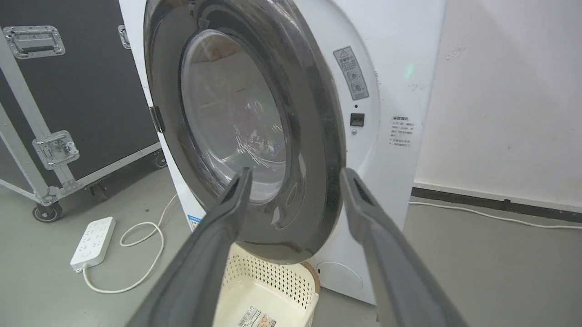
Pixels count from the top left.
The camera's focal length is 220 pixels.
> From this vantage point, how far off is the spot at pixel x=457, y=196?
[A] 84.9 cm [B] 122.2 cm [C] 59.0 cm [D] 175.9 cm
[A]
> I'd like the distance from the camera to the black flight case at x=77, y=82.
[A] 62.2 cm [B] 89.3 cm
[B]
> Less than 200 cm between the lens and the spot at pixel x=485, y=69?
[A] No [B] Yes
[B]
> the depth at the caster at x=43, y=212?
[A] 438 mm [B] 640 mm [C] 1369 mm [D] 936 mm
[D]
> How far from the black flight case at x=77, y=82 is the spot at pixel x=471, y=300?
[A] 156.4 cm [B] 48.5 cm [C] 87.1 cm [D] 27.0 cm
[A]
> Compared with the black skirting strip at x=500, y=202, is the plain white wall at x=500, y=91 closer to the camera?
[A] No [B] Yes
[B]
